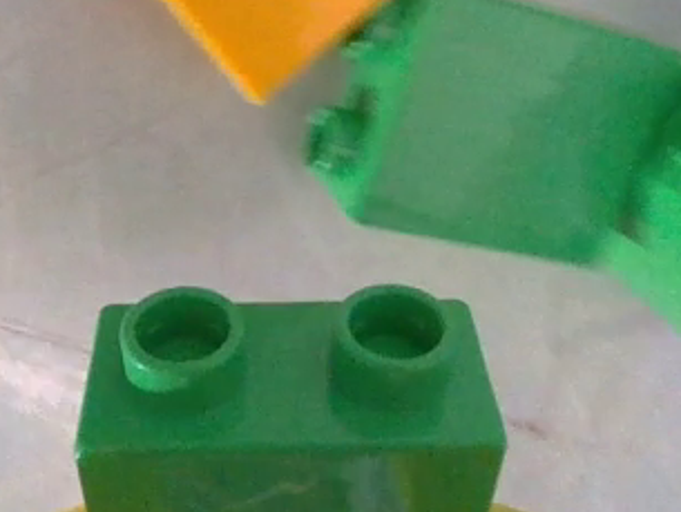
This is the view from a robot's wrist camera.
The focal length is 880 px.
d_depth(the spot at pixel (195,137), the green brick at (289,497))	4.8 centimeters.
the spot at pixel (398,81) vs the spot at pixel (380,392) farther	The spot at pixel (398,81).
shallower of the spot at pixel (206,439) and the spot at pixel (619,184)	The spot at pixel (206,439).
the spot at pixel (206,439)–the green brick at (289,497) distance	0.8 centimeters.
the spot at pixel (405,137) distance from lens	10.8 centimeters.
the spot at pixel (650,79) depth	11.5 centimeters.
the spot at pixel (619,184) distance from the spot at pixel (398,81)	3.6 centimeters.
